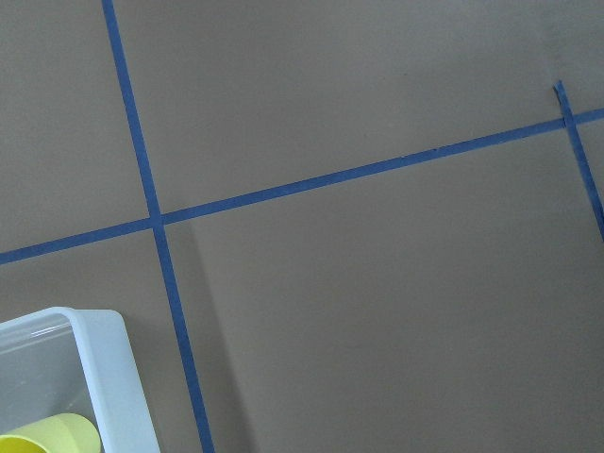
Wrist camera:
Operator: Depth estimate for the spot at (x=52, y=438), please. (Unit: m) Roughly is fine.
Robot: 0.32 meters
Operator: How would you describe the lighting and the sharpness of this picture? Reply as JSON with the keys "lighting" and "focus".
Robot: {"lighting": "dim and fairly even", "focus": "mostly sharp"}
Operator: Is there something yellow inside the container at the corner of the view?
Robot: Yes, a yellow rounded object is inside it.
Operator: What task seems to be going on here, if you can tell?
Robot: Unclear; no action is visible
